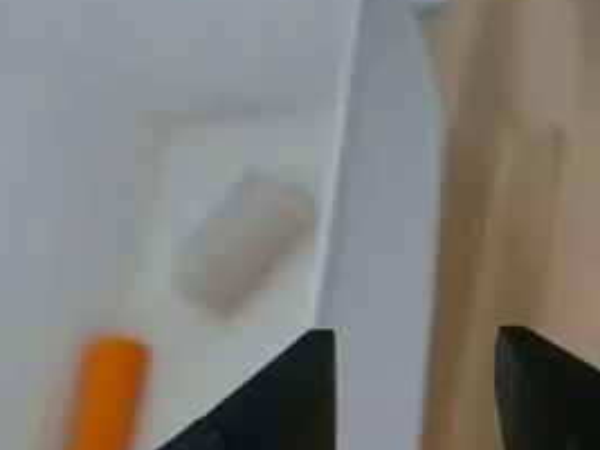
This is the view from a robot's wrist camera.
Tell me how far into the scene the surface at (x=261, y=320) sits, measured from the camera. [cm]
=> 54.0 centimetres
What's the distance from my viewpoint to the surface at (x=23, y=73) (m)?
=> 0.548 metres
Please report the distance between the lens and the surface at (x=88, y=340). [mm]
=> 580 millimetres
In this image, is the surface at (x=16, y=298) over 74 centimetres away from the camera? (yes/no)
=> No
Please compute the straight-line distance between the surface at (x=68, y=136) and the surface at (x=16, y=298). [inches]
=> 5.3 inches
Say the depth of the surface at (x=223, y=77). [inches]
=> 22.8 inches
